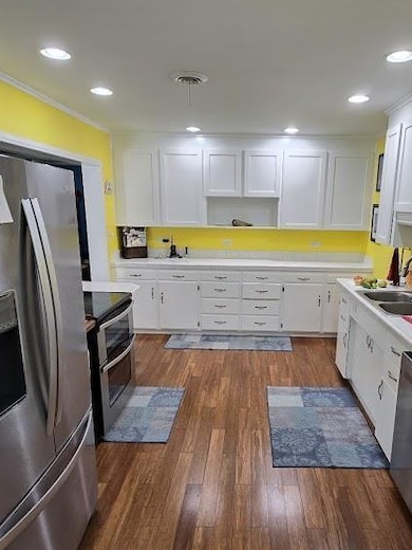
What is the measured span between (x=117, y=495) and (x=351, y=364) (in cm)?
212

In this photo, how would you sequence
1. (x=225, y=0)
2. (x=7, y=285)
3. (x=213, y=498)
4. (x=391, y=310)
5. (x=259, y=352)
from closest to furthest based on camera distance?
(x=7, y=285)
(x=225, y=0)
(x=213, y=498)
(x=391, y=310)
(x=259, y=352)

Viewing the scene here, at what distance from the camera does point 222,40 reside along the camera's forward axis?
6.63ft

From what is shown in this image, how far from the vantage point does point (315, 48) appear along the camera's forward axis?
6.71ft

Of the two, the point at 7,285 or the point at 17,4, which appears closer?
the point at 7,285

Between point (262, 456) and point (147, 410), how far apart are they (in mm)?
1046

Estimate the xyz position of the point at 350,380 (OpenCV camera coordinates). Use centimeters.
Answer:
(132, 97, 327)

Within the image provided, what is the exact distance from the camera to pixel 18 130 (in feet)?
9.24

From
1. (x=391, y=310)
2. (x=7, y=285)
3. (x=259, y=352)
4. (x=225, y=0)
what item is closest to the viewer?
(x=7, y=285)

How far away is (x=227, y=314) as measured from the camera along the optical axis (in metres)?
4.64

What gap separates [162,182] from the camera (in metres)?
4.78

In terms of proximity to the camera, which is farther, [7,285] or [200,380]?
[200,380]

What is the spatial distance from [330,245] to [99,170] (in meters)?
2.96

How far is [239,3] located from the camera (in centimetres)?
167

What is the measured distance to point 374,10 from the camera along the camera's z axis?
1644mm

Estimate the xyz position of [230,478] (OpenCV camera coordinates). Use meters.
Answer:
(0.15, 1.23, 2.19)

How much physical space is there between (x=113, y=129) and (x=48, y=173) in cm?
335

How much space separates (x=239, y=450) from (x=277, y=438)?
299 mm

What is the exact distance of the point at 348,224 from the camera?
455 centimetres

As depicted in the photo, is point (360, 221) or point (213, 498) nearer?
point (213, 498)

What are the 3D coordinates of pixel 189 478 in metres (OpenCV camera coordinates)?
(-0.09, 1.24, 2.22)

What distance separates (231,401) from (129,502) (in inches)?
49.4

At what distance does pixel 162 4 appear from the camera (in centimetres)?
171
